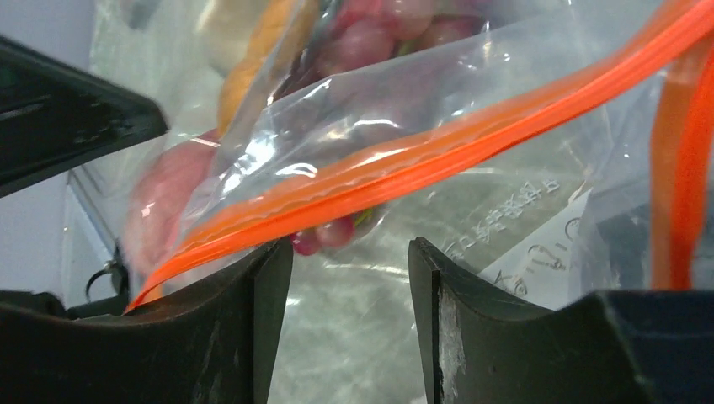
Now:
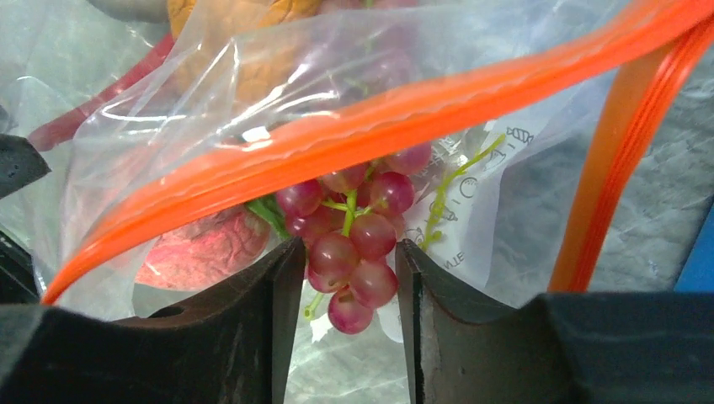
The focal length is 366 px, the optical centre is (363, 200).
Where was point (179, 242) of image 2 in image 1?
hidden
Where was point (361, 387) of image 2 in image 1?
out of view
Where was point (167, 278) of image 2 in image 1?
hidden
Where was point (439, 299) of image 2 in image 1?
on the gripper
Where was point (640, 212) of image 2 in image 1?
out of view
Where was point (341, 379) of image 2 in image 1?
out of view
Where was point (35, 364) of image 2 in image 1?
on the gripper
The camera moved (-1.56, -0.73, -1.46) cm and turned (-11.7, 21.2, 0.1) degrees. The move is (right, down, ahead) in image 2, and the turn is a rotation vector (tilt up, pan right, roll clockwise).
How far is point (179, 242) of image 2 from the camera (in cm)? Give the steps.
Match in image 1: hidden, so can't triangulate
Estimated depth ≈ 15.1 cm
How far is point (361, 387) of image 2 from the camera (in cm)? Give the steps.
Match in image 1: out of view, so can't triangulate
Estimated depth ≈ 20.8 cm
